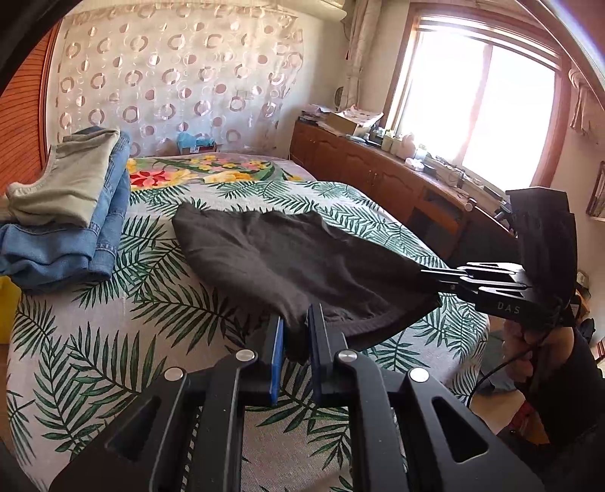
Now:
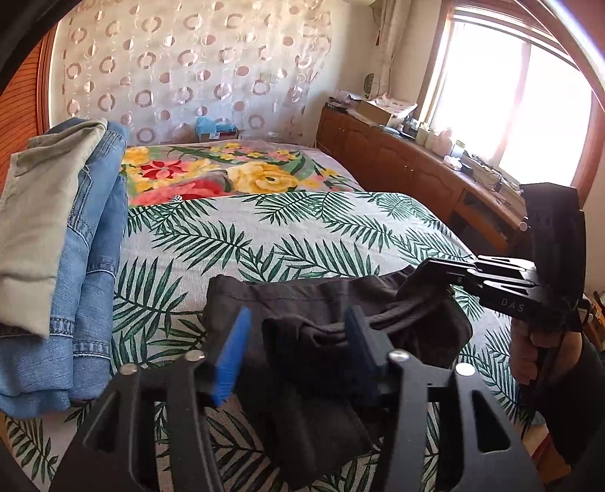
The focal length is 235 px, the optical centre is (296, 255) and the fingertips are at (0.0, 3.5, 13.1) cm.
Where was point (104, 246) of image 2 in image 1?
[118, 203]
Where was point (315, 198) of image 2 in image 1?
[261, 184]
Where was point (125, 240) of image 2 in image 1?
[129, 206]
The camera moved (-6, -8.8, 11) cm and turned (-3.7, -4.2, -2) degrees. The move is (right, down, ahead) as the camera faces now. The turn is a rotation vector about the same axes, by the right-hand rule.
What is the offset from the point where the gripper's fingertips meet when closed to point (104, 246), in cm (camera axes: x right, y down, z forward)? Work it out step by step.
Match in image 1: (118, 203)
Lens distortion: too large to triangulate
Depth by eye ≈ 14.7 cm
Right of the camera ≈ -16.1 cm
Down from the camera ≈ -0.7 cm
Offset = (right, down, depth) − fingertips = (-16.1, -0.7, 14.7) − (0.0, 3.5, 13.1) = (-16.1, -4.2, 1.6) cm
Would closing now pinch that exact spot? no
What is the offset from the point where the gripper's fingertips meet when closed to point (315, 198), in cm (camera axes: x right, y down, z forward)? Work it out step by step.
Match in image 1: (261, 184)
Lens distortion: too large to triangulate
Depth by eye ≈ 33.4 cm
Right of the camera ≈ 2.7 cm
Down from the camera ≈ -8.3 cm
Offset = (right, down, depth) − fingertips = (2.7, -8.3, 33.4) − (0.0, 3.5, 13.1) = (2.7, -11.8, 20.3) cm
Would closing now pinch that exact spot? no
